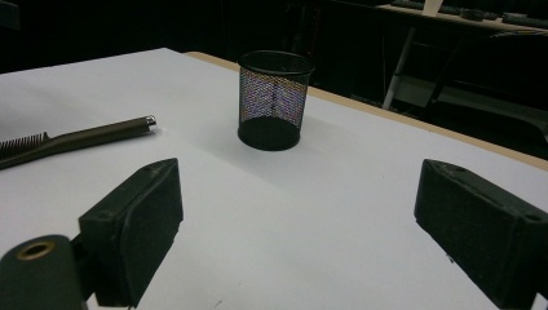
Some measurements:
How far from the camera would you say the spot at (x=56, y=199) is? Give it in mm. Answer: It's 246 mm away.
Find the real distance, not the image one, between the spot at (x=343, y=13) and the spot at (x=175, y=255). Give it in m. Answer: About 1.142 m, straight-line.
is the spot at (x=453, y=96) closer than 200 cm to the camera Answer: Yes.
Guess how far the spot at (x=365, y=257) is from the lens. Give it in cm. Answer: 22.8 cm from the camera.
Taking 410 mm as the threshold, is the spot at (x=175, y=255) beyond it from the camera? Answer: No.
